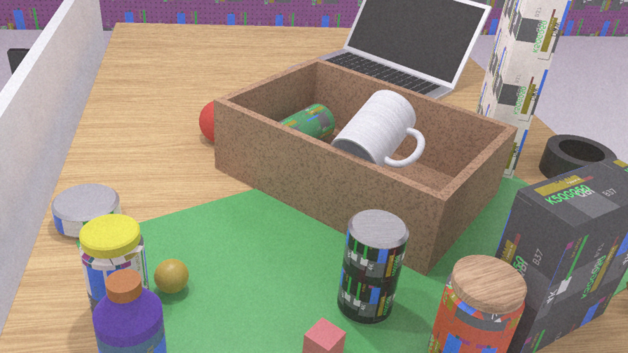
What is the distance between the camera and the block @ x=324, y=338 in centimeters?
56.5 cm
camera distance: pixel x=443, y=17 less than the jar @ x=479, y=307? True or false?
false
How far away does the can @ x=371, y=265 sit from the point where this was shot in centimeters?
57.4 cm
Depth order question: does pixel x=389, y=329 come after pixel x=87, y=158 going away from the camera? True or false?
false
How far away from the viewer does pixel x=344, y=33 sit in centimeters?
151.3 cm
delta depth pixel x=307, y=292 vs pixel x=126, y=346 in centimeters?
18.0 cm
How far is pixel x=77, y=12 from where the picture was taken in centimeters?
115.4 cm
